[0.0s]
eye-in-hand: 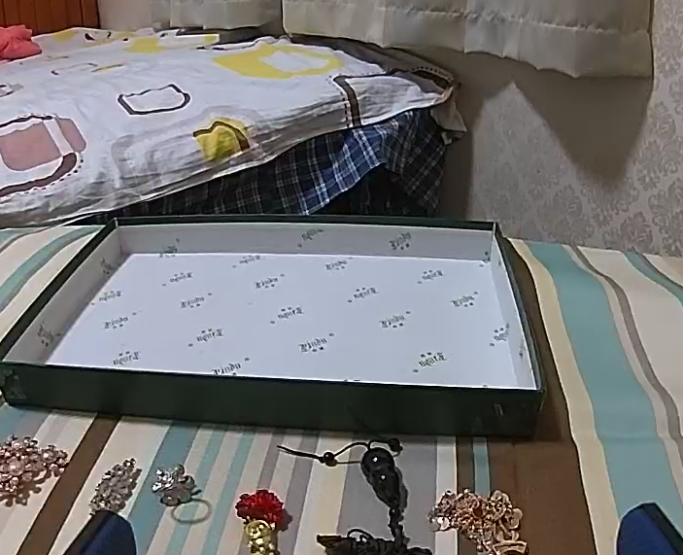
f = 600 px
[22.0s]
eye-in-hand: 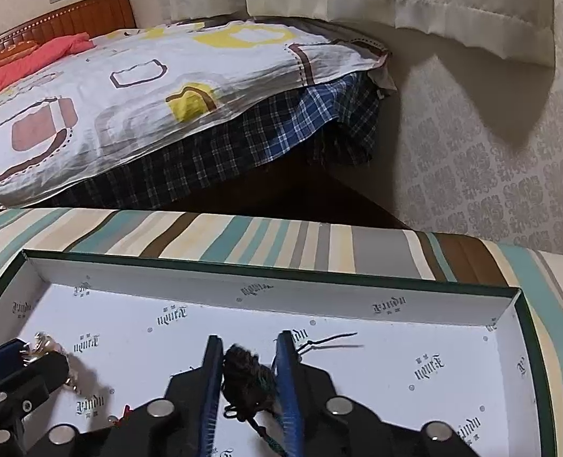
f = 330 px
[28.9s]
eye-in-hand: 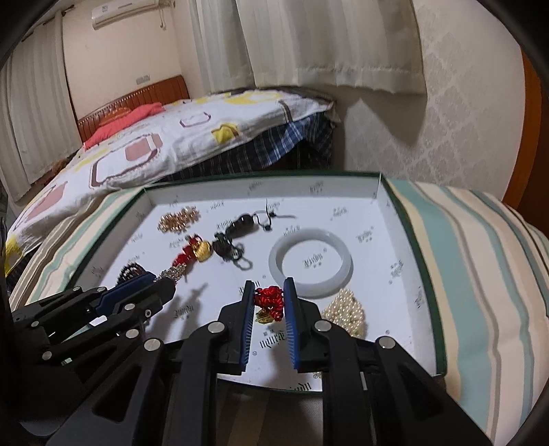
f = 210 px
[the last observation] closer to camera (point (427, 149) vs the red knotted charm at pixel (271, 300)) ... The red knotted charm at pixel (271, 300)
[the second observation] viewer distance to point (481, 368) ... 14.4 cm
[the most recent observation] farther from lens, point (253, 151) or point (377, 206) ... Point (253, 151)
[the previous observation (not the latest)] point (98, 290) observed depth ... 19.3 cm
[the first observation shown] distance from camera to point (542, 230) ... 102.0 cm
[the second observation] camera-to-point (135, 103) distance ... 48.4 cm
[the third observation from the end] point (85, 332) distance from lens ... 39.9 cm
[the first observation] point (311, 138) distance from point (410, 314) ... 58.2 cm
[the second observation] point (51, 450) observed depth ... 4.7 cm
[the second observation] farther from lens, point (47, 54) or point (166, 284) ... Point (47, 54)
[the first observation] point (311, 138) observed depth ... 92.9 cm
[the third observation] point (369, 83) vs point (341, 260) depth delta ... 29.2 cm
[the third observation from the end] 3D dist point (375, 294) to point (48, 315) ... 23.9 cm
